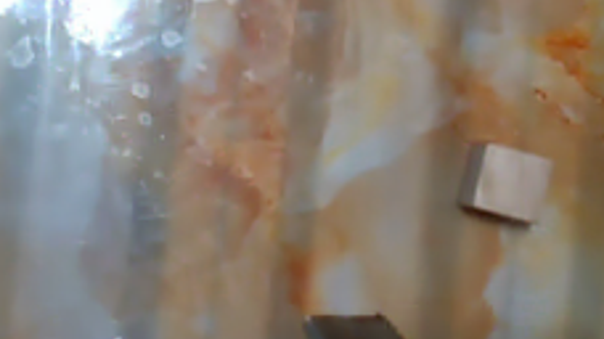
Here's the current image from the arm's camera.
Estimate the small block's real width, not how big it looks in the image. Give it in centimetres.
2.3 centimeters
